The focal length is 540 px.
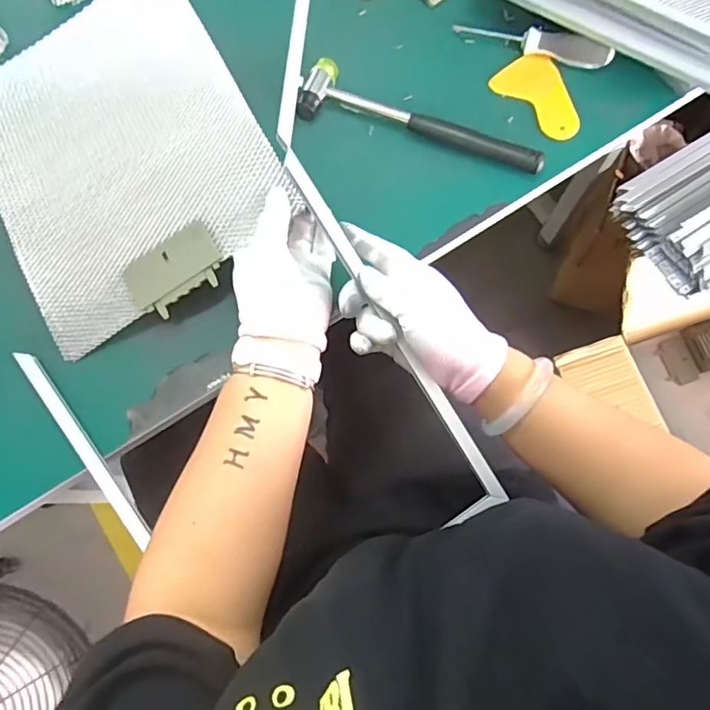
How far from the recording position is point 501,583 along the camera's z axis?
0.279 meters

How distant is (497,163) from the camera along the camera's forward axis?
514mm

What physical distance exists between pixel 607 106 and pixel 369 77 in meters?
0.237

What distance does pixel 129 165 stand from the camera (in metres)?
0.489

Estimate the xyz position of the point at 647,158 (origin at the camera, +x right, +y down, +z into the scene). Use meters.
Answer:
(0.567, -0.381, 1.050)

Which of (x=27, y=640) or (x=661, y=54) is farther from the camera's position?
(x=27, y=640)

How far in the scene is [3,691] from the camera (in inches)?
33.74

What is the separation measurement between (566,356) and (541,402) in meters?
0.449

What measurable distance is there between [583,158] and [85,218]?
470mm

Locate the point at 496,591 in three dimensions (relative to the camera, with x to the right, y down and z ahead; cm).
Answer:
(7.2, 12.0, 27.5)

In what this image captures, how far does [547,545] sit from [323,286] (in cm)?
26.1

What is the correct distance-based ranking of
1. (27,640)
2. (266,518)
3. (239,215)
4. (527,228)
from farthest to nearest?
1. (527,228)
2. (27,640)
3. (239,215)
4. (266,518)

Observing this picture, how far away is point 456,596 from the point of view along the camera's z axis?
0.277m

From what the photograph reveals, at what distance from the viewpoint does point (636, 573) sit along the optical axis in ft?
0.894

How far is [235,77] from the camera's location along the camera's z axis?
47.8cm

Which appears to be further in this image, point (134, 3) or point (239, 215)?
point (134, 3)

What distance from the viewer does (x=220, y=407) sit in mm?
397

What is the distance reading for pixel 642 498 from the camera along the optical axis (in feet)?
1.297

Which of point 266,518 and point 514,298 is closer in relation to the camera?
point 266,518

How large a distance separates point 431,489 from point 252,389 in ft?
0.751

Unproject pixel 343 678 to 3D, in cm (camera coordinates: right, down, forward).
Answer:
(-0.5, 14.7, 24.7)

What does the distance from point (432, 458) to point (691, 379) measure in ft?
2.381

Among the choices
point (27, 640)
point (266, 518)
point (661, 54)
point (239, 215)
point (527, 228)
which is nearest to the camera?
point (266, 518)
